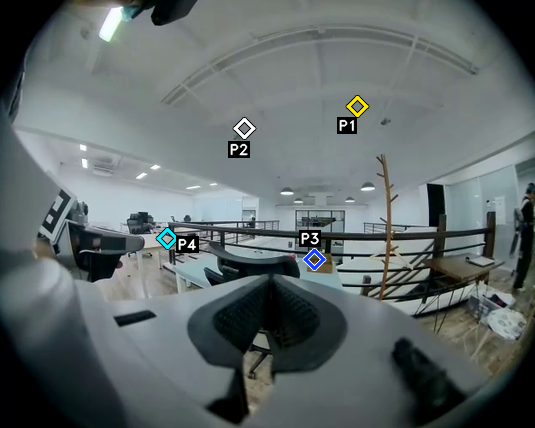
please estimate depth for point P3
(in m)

1.03 meters.

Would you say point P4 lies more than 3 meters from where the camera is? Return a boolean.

False

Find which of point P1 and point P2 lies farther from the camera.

Point P2.

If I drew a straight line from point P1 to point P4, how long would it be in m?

4.95 meters.

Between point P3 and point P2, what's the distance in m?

3.80 meters.

